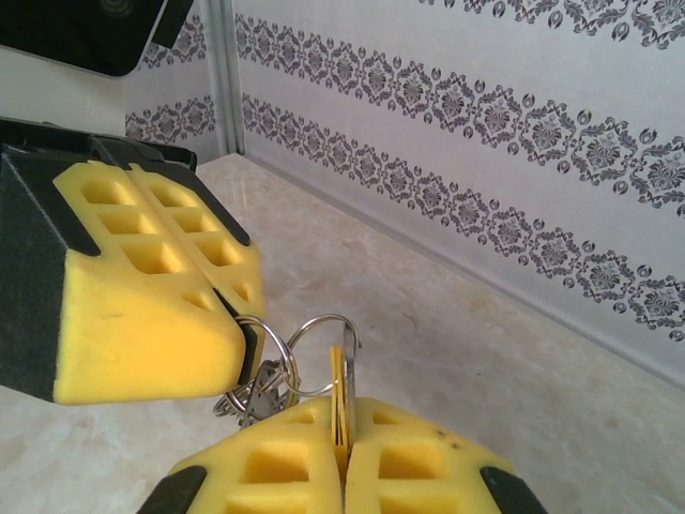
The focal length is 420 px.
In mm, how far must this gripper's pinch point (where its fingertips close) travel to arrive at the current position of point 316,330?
401

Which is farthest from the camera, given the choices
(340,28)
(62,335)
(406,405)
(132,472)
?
(340,28)

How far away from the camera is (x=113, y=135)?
0.132 meters

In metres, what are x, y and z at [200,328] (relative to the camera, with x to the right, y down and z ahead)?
(-0.029, 0.014, 0.086)

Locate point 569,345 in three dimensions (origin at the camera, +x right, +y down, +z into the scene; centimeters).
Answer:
(26.8, 9.9, 49.2)

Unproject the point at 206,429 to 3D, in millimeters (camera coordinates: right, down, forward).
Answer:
(-127, 156, 389)

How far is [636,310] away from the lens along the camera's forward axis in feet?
1.553

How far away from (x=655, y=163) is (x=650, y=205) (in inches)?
1.68

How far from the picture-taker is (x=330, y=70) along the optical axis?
627 mm

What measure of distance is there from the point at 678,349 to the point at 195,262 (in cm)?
55.3

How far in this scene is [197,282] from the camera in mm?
94

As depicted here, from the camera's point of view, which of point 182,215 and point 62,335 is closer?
point 62,335

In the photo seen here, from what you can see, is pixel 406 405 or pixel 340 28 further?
pixel 340 28

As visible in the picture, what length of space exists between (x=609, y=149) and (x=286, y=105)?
19.70 inches

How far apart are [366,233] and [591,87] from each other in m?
0.338

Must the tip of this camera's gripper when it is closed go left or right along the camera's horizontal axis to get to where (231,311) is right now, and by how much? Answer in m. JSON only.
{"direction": "left", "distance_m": 0.026}

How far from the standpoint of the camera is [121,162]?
0.115 meters

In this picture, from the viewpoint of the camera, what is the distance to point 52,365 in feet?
0.284

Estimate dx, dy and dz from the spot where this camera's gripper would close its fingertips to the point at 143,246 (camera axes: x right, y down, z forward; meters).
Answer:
(-0.045, -0.039, 0.001)

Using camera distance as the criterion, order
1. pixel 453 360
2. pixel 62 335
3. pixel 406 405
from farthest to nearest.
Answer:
pixel 453 360
pixel 406 405
pixel 62 335

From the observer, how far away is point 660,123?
0.388 metres

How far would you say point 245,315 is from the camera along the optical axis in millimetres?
94

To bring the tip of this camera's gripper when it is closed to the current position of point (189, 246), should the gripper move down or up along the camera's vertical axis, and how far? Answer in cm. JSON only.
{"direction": "up", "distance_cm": 3.9}

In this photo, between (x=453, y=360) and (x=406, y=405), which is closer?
(x=406, y=405)

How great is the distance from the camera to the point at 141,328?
0.276ft

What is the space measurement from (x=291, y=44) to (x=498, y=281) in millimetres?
477

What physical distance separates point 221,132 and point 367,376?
1.988 feet
